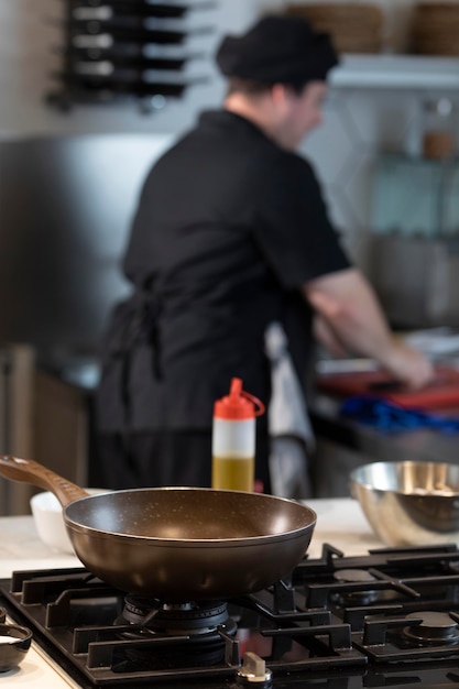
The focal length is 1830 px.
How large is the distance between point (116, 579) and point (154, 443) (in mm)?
2279

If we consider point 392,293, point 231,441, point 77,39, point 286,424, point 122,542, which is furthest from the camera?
point 392,293

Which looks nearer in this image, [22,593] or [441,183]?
[22,593]

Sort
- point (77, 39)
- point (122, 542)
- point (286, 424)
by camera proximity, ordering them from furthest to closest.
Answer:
1. point (77, 39)
2. point (286, 424)
3. point (122, 542)

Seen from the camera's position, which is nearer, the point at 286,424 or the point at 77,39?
the point at 286,424

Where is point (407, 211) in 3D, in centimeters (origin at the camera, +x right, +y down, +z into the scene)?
(53, -40, 545)

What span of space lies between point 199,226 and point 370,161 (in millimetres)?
1811

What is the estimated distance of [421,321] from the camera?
17.0ft

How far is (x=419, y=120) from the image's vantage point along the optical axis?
556 centimetres

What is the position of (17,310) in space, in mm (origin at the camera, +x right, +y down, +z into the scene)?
(-555, -88, 4767)

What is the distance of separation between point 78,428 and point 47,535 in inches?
91.0

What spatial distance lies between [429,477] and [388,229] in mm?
3363

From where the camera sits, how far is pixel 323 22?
4.87 m

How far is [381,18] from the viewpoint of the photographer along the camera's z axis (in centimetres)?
493

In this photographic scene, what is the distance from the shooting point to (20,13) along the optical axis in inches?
180

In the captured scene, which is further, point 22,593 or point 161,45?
point 161,45

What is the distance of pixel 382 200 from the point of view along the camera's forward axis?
5.50 meters

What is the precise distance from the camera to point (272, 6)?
486 centimetres

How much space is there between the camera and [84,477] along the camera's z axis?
4279 mm

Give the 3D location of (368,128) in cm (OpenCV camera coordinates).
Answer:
(41, -65, 546)

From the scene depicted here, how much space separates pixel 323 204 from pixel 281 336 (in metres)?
0.29

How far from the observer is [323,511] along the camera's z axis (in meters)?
2.35

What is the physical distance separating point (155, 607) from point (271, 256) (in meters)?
2.19
